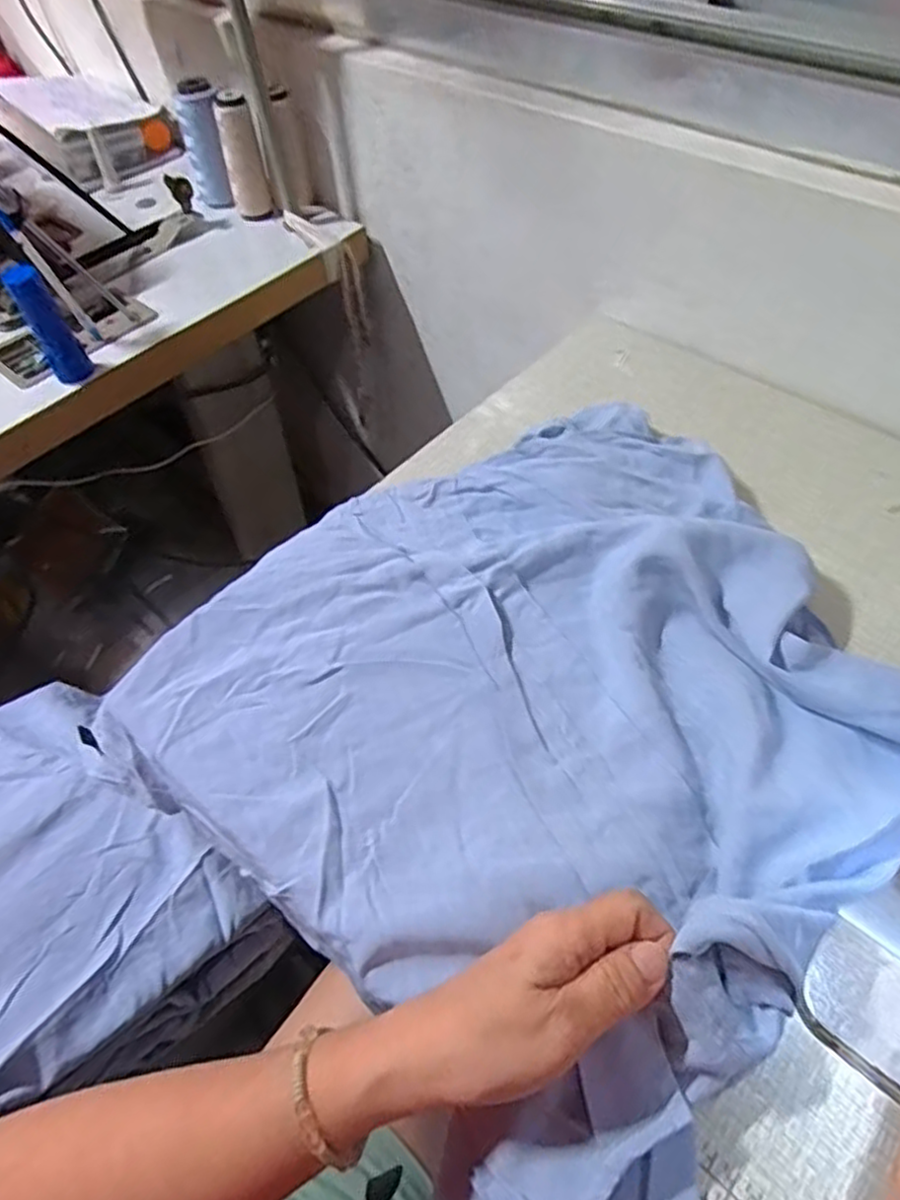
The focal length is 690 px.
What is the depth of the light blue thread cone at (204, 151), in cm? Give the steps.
Opposite edges: (191, 78), (213, 209)
Real size: about 14.6 cm
Size in the image = sqrt((213 - 191)^2 + (209 - 78)^2) = 133 px
Depth = focal length * real size / size in the image = 690 * 14.6 / 133 = 75.7 cm
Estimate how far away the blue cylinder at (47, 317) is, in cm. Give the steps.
Opposite edges: (11, 265), (82, 383)
Real size: about 11.9 cm
Size in the image = sqrt((82 - 11)^2 + (383 - 265)^2) = 138 px
Depth = focal length * real size / size in the image = 690 * 11.9 / 138 = 59.5 cm
